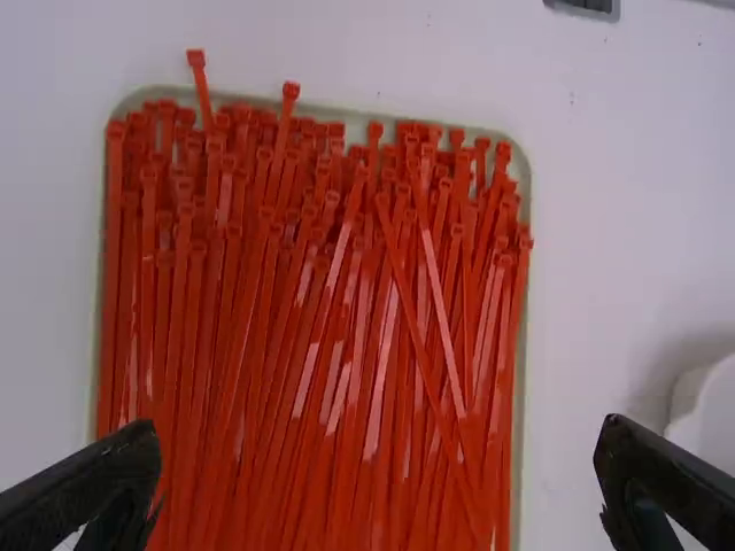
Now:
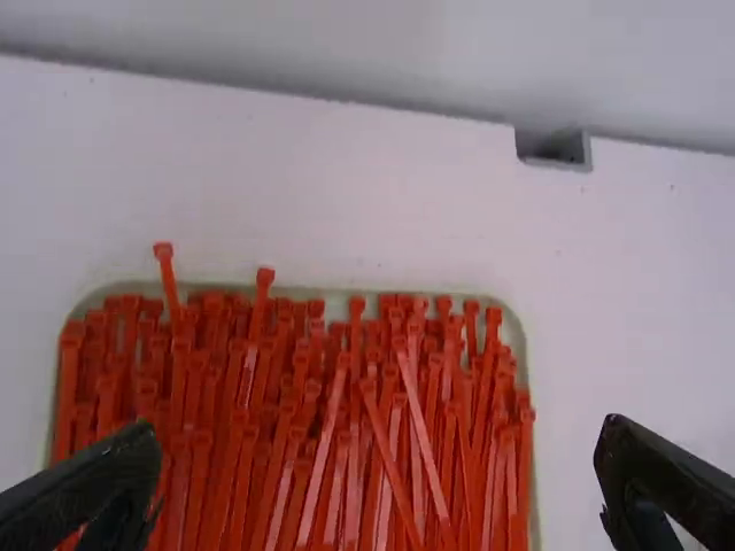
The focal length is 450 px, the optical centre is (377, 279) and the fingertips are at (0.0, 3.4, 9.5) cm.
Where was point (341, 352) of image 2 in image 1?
[359, 167]
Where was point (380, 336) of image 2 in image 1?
[395, 160]
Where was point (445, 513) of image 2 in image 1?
[444, 318]
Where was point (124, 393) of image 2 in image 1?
[164, 186]
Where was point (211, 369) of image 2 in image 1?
[241, 170]
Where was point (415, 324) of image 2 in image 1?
[429, 147]
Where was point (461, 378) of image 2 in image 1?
[467, 205]
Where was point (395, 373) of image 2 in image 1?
[408, 191]
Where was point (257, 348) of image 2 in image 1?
[283, 157]
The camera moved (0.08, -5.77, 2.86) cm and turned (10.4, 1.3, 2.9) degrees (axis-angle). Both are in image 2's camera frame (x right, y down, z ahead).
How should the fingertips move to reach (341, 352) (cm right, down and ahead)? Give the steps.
Match in image 1: (359, 167)
Lens distortion: small
With the camera's turn undone = (359, 167) rotated by (-10.4, -1.3, -2.9) degrees = (346, 252)
Parallax in y = 252 - 352 = -100 px
Pixels from centre = 252 - 279 = -27 px
Depth = (focal length × move down - pixels from centre × move ahead) / parallax = (450 × (-5.77) - (-27) × 2.86) / (-100) = (-2596.5 - (-77.22)) / (-100) = -2519.28 / (-100) = 25.2 cm
Right of the camera = (x - centre x) × depth / focal length = (341 - 377) × 25.2 / 450 = -2.0 cm
Down from the camera = (y - centre y) × depth / focal length = (352 - 279) × 25.2 / 450 = 4.1 cm
Offset = (right, down, depth) - fingertips = (-2.0, 4.1, 25.2) - (0.0, 3.4, 9.5) = (-2.0, 0.7, 15.7) cm
Between the fingers? no
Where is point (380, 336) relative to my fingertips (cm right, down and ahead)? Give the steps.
Match in image 1: (395, 160)
Lens distortion: small
With the camera's turn undone = (395, 160) rotated by (-10.4, -1.3, -2.9) degrees = (381, 244)
Parallax in y = 244 - 336 = -92 px
Pixels from centre = 244 - 279 = -35 px
Depth = (focal length × move down - pixels from centre × move ahead) / parallax = (450 × (-5.77) - (-35) × 2.86) / (-92) = (-2596.5 - (-100.1)) / (-92) = -2496.4 / (-92) = 27.1 cm
Right of the camera = (x - centre x) × depth / focal length = (380 - 377) × 27.1 / 450 = 0.2 cm
Down from the camera = (y - centre y) × depth / focal length = (336 - 279) × 27.1 / 450 = 3.4 cm
Offset = (right, down, depth) - fingertips = (0.2, 3.4, 27.1) - (0.0, 3.4, 9.5) = (0.2, 0.0, 17.6) cm
Between the fingers? no
